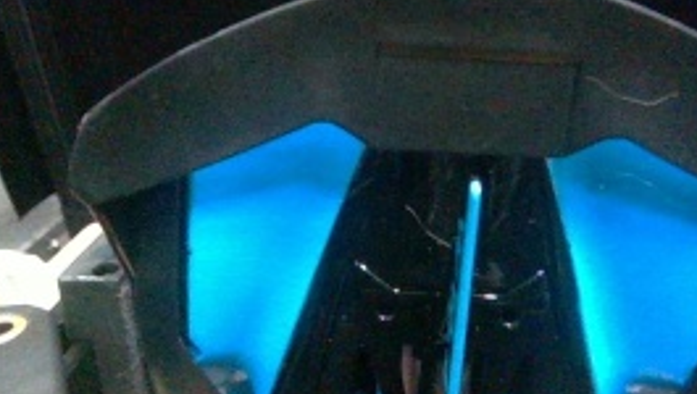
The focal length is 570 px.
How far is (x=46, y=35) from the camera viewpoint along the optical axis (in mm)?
1391

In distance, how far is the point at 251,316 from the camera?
0.233 ft

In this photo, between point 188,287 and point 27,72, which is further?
point 27,72

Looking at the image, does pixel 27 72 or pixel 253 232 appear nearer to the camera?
pixel 253 232

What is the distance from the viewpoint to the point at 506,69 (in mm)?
54

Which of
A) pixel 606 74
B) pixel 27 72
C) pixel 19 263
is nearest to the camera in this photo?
pixel 606 74

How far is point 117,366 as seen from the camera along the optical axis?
7.7cm

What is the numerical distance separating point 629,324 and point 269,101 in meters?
0.05

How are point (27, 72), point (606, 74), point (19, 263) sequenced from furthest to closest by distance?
point (27, 72) > point (19, 263) > point (606, 74)

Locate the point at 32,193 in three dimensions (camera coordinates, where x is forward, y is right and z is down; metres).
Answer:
(1.711, -0.943, -0.012)

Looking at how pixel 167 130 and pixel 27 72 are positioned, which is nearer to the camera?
pixel 167 130

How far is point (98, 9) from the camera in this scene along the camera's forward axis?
53.52 inches

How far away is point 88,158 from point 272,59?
0.077 ft

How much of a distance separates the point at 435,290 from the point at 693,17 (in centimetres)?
116.1

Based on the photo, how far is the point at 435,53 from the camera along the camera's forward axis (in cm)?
5.4

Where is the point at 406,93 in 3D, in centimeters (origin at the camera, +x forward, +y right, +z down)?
(5.5, 0.6, -1.0)

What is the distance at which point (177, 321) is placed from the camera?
0.07m

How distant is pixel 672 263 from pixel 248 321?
1.99 inches

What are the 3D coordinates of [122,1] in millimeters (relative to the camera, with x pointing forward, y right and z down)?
(1331, -529, -459)

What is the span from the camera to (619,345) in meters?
0.07

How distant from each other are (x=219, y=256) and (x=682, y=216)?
2.09 inches

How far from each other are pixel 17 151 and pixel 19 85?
202 mm

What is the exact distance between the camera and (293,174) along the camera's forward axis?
0.07 meters
